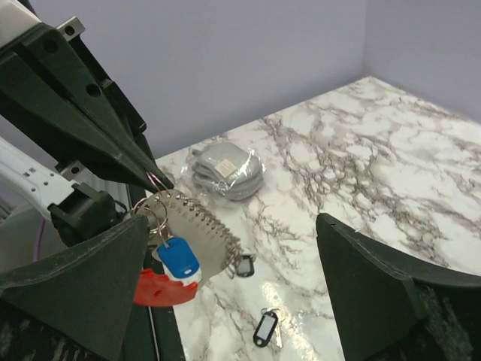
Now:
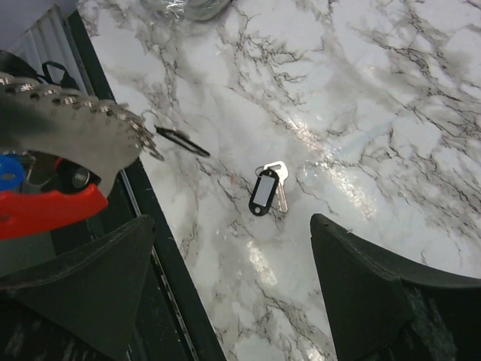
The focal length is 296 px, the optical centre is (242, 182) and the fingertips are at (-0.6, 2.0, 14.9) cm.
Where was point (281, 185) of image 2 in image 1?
[279, 325]
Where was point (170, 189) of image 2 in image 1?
[189, 315]
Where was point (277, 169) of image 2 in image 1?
[277, 312]
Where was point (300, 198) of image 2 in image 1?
[292, 337]
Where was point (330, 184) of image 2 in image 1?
[315, 330]
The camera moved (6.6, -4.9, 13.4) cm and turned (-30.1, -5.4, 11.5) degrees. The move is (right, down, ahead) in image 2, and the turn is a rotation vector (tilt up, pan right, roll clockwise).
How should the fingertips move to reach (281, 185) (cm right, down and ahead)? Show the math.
Match in image 1: (279, 325)
Lens distortion: small
With the camera's turn undone = (279, 325) rotated by (30.1, 5.4, -11.5) degrees = (314, 150)
Shift in y = 150 − 185 = -35 px
Pixels from centre = 150 − 182 = -32 px
Depth = (focal length × move down − pixels from centre × move ahead) ÷ shift = (296 × (-4.9) − (-32) × 13.4) ÷ (-35) = (-1450.4 − (-428.8)) ÷ (-35) = -1021.6 ÷ (-35) = 29.2 cm
Right of the camera = (x − centre x) × depth ÷ focal length = (281 − 242) × 29.2 ÷ 296 = 3.8 cm
Down from the camera = (y − centre y) × depth ÷ focal length = (185 − 182) × 29.2 ÷ 296 = 0.3 cm
From the fingertips = (right, down, depth) − fingertips = (3.8, 0.3, 29.2) − (-0.6, 2.0, 14.9) = (4.4, -1.7, 14.3) cm
Would closing now pinch that exact spot? no
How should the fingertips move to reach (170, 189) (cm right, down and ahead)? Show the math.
Match in image 1: (189, 315)
Lens distortion: small
With the camera's turn undone = (189, 315) rotated by (30.1, 5.4, -11.5) degrees = (231, 156)
Shift in x = 231 − 170 = 61 px
Pixels from centre = 231 − 242 = -11 px
Depth = (focal length × move right − pixels from centre × move ahead) ÷ shift = (296 × 6.6 − (-11) × 13.4) ÷ 61 = (1953.6 − (-147.4)) ÷ 61 = 2101 ÷ 61 = 34.4 cm
Right of the camera = (x − centre x) × depth ÷ focal length = (170 − 242) × 34.4 ÷ 296 = -8.4 cm
Down from the camera = (y − centre y) × depth ÷ focal length = (189 − 182) × 34.4 ÷ 296 = 0.8 cm
From the fingertips = (right, down, depth) − fingertips = (-8.4, 0.8, 34.4) − (-0.6, 2.0, 14.9) = (-7.8, -1.2, 19.5) cm
Would closing now pinch that exact spot? no
